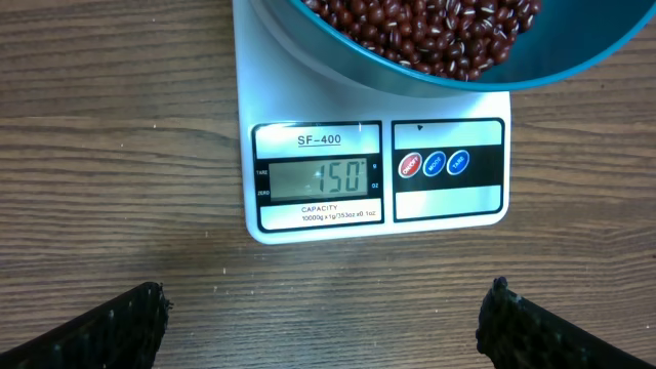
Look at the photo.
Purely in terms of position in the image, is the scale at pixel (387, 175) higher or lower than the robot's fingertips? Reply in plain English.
In the image, the scale at pixel (387, 175) appears higher than the robot's fingertips.
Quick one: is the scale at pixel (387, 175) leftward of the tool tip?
no
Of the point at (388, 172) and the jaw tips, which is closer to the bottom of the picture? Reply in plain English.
The jaw tips are nearer the bottom of the picture than the point at (388, 172).
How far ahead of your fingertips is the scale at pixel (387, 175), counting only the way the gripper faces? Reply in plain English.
0.096 metres in the pointing direction.
